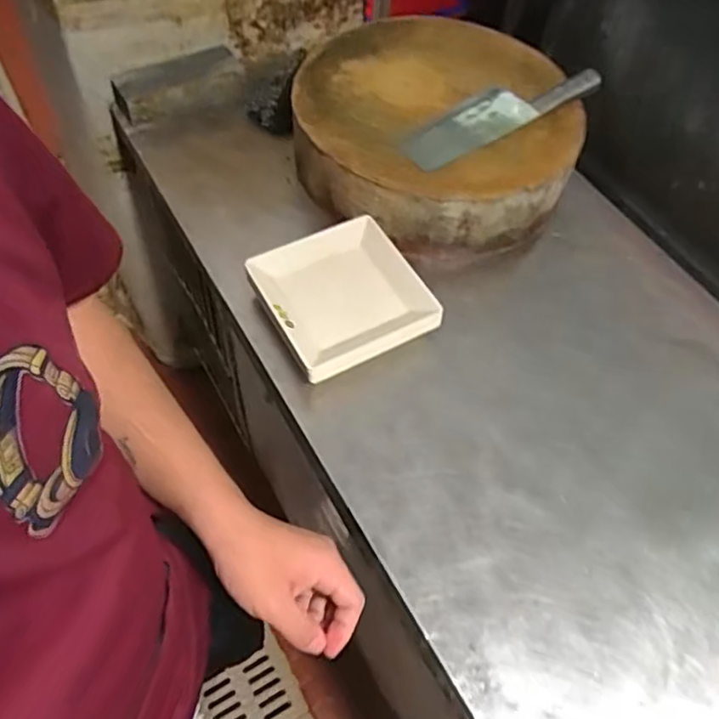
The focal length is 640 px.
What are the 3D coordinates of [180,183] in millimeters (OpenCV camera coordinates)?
(-279, -275, 995)

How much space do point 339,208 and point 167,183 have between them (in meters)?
0.29

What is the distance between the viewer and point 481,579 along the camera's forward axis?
669mm

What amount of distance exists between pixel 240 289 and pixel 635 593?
60.4 centimetres

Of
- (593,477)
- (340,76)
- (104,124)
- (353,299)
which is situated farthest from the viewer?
(104,124)

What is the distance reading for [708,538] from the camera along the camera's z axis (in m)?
0.71

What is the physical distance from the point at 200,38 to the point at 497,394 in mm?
784

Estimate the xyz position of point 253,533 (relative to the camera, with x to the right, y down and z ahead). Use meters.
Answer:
(-0.081, 0.133, 0.490)

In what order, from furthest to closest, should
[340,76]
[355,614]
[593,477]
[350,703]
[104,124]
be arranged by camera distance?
1. [350,703]
2. [104,124]
3. [340,76]
4. [593,477]
5. [355,614]

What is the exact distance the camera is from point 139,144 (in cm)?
101.7

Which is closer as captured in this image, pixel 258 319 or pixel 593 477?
pixel 593 477

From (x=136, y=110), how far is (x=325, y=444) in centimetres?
66.8

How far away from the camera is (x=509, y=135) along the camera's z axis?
0.89 m

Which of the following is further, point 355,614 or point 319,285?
point 319,285

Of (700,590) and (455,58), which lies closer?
(700,590)

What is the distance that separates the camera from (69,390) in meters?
0.31

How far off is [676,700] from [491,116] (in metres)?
0.76

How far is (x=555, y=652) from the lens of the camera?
2.095 ft

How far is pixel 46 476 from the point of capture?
29.2cm

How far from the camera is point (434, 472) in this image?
0.72 metres

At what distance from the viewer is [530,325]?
0.87 metres

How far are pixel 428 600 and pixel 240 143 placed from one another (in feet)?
2.52

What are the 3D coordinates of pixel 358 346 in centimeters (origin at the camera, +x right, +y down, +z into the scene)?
(-0.2, -1.6, 76.9)
